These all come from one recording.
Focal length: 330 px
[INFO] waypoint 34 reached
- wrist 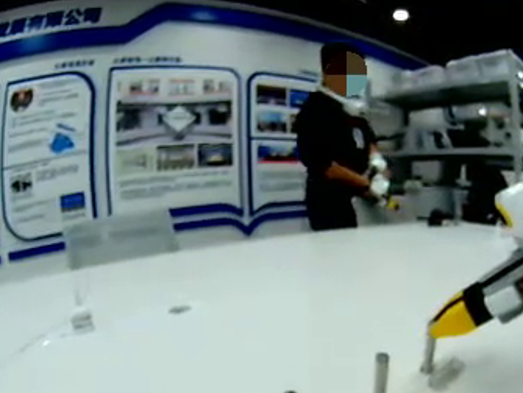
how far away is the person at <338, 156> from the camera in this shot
About 1.47 m

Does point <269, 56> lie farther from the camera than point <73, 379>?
Yes

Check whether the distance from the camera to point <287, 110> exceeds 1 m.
Yes

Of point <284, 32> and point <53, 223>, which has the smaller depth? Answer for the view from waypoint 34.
Point <53, 223>

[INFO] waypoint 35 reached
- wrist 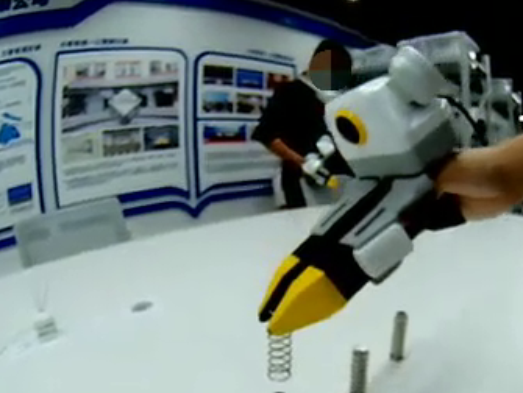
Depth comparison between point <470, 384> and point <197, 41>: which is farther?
Point <197, 41>

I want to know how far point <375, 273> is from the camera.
About 0.18 m

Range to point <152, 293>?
About 0.57 m

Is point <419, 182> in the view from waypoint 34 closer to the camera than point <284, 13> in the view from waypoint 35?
Yes

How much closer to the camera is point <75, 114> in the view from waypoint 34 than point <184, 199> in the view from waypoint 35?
0.47 m

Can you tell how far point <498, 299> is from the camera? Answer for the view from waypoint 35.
About 0.42 m

